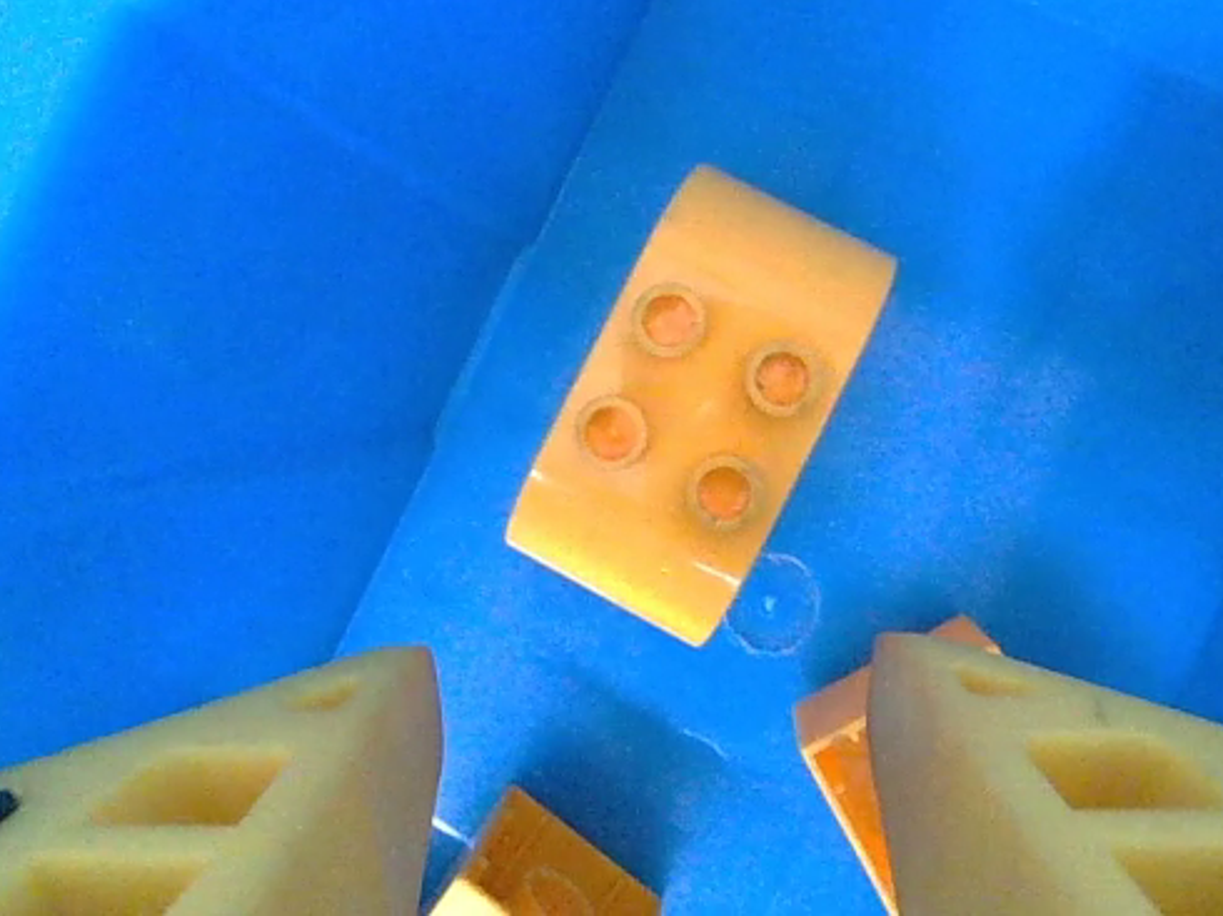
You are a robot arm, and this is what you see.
<question>real length of the orange-yellow brick at pixel (697, 438)?</question>
<answer>approximately 59 mm</answer>
<question>Would a 70 mm slot accommodate the orange-yellow brick at pixel (697, 438) widthwise?</question>
<answer>yes</answer>
